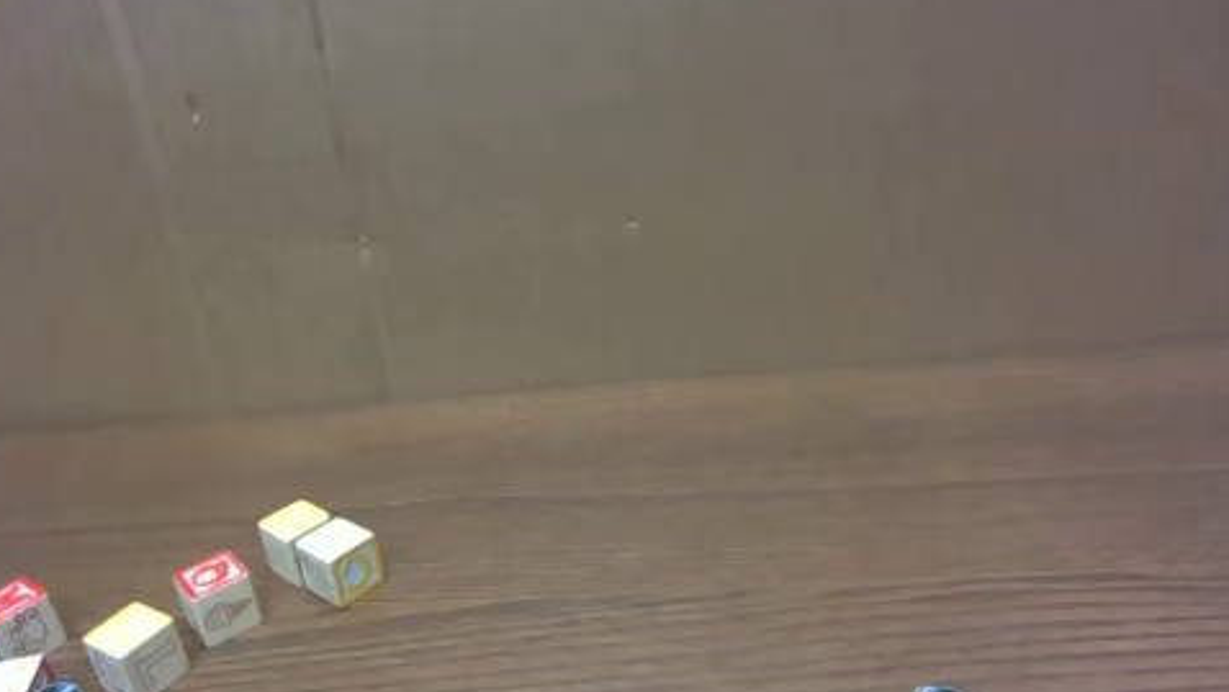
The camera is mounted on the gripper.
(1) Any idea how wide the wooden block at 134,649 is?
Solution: About 39 mm
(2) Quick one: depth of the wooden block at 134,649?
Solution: About 367 mm
